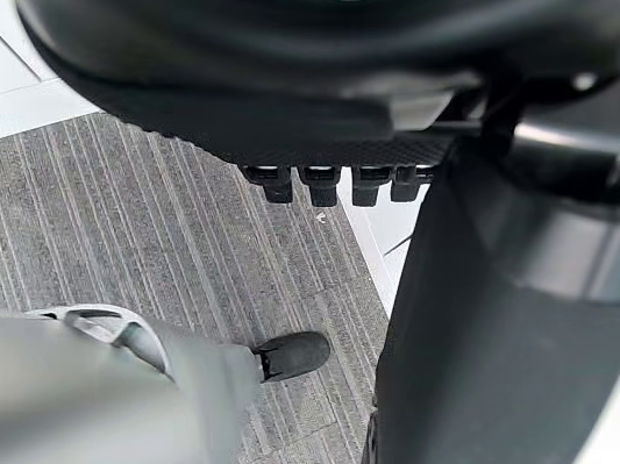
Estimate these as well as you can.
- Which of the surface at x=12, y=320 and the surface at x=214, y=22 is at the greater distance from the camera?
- The surface at x=12, y=320 sits farther back.
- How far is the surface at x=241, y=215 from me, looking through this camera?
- About 25.4 in from the camera.
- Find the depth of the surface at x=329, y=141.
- About 2.6 in.
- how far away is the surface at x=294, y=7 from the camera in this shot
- 1.7 in or so.
